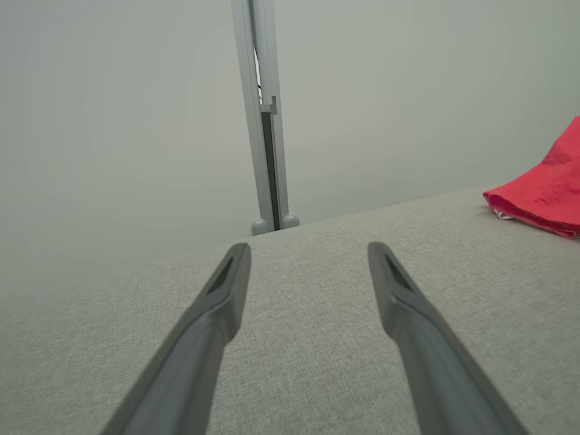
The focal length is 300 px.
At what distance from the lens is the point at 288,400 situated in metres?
0.159

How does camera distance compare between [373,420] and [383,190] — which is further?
[383,190]

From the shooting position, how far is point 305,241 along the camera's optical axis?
0.333m

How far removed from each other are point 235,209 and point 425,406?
0.630 m

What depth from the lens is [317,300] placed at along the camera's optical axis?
23.3 cm

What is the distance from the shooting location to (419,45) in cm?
63.6

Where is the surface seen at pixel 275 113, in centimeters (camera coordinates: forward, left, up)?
(60.7, 2.8, 21.0)

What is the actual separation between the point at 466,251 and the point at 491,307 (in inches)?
3.39

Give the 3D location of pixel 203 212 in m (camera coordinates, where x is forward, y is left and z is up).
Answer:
(0.645, 0.183, 0.009)

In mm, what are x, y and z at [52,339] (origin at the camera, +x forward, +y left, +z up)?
(228, 183, -94)

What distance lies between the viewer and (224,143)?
0.606 metres

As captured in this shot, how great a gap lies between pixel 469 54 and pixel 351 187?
16.95 inches

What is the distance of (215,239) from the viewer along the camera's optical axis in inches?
26.58

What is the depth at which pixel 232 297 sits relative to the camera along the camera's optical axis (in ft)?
0.260

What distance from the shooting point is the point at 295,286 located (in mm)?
254

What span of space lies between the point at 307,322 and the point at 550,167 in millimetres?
384

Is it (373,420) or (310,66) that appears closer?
(373,420)

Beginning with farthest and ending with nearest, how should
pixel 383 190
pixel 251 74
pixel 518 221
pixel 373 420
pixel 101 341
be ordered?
pixel 383 190 > pixel 251 74 > pixel 518 221 > pixel 101 341 > pixel 373 420

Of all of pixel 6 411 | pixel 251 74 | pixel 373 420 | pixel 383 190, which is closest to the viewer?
pixel 373 420

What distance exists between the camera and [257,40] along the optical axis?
556 millimetres

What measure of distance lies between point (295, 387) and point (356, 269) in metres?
0.127

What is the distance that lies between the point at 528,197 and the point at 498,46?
58.6cm
